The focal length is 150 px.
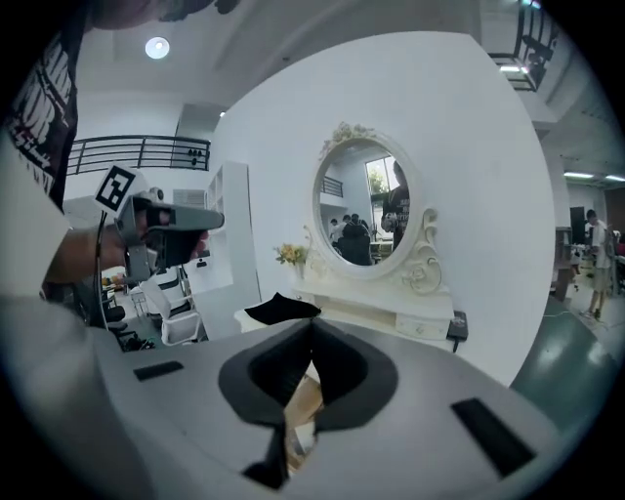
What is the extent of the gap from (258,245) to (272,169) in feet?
2.117

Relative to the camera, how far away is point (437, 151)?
36.4cm

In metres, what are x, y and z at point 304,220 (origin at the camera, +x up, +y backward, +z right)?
(0.154, -0.819, -0.044)

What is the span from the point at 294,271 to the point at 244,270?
26.37 inches

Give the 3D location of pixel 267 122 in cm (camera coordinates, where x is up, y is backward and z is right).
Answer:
(106.6, -100.4, -38.2)

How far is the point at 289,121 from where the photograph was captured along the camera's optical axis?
2.679 feet

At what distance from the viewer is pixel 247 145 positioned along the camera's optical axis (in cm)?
126.2

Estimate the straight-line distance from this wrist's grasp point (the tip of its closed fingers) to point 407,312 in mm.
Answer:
449

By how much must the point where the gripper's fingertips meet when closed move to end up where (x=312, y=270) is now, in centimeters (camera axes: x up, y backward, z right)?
(-7.8, -70.3, 0.7)

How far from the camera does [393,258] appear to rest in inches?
20.78

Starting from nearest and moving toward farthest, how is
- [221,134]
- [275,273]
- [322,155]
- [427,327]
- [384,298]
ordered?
[427,327] < [384,298] < [322,155] < [275,273] < [221,134]

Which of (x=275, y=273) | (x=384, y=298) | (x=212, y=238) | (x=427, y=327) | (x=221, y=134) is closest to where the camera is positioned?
(x=427, y=327)

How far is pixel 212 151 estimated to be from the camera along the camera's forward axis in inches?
96.12

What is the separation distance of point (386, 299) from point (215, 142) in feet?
12.272

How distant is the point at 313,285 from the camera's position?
2.501 ft

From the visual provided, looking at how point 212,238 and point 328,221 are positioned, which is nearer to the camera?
point 328,221

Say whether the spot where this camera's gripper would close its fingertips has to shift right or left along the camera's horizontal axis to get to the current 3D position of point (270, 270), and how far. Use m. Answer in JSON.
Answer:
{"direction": "left", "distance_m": 0.323}

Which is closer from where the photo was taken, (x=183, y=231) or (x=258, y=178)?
(x=183, y=231)

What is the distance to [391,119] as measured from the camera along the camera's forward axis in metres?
0.436

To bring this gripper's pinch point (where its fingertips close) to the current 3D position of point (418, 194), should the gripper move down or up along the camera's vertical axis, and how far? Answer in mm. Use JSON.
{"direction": "up", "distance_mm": 239}

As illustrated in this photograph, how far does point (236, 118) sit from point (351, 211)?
7.133 ft

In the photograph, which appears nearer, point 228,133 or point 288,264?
point 288,264

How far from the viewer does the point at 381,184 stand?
21.34 inches

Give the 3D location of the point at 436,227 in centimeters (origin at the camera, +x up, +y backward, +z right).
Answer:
(6.9, -41.1, 42.0)

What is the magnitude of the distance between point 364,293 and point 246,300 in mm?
1148

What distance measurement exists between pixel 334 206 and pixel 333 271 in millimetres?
327

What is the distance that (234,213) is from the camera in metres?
1.234
